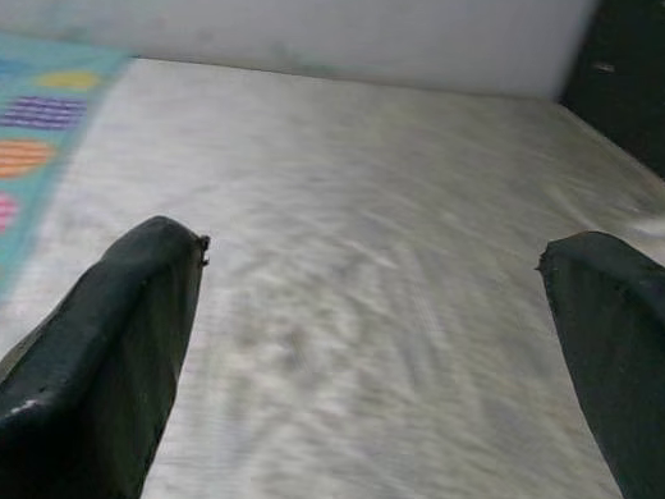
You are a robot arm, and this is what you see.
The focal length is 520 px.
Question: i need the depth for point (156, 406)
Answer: ~8.2 cm

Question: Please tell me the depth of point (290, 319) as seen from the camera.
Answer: ~62.1 cm

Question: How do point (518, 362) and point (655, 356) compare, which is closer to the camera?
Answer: Point (655, 356)

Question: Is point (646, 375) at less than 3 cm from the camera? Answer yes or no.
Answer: No

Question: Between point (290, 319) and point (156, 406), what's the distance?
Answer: ~54.2 cm

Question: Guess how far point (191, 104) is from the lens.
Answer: ~106.8 cm

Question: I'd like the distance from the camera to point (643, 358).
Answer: ~7.3 cm

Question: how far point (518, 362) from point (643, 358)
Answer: ~59.1 cm

